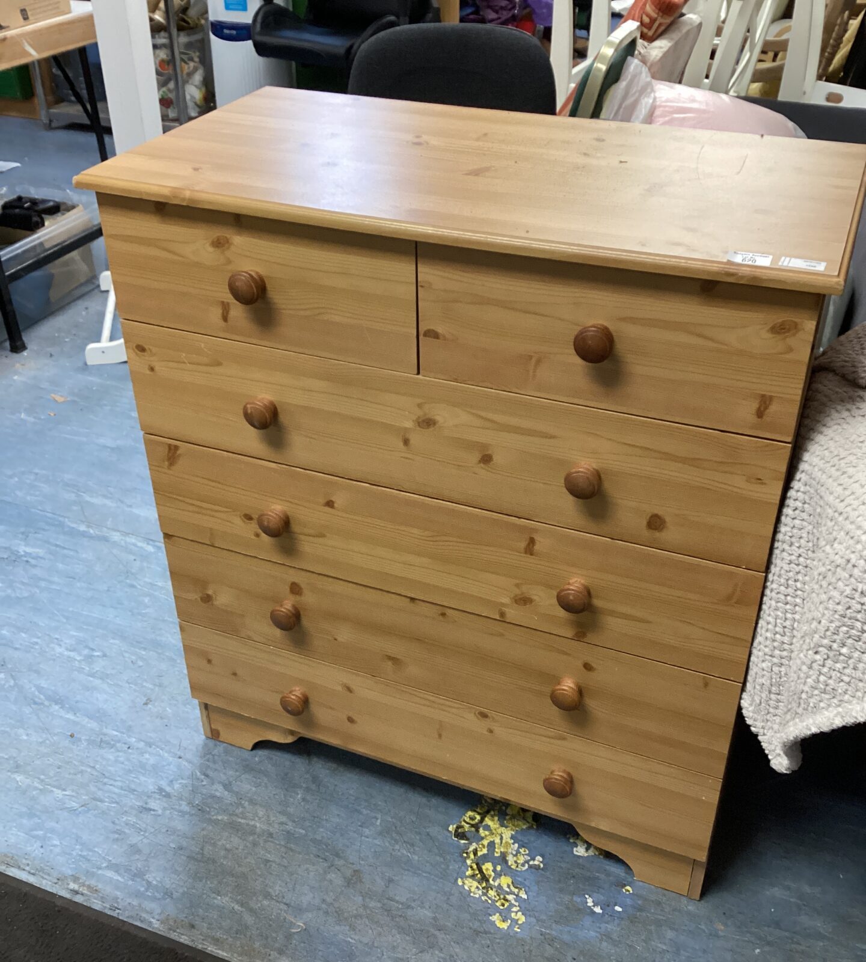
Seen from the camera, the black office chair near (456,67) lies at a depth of 9 feet.
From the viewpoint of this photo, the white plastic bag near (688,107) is 8 feet away.
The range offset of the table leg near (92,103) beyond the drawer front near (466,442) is 7 feet.
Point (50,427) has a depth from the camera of 10 feet.
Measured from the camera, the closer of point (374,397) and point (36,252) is point (374,397).
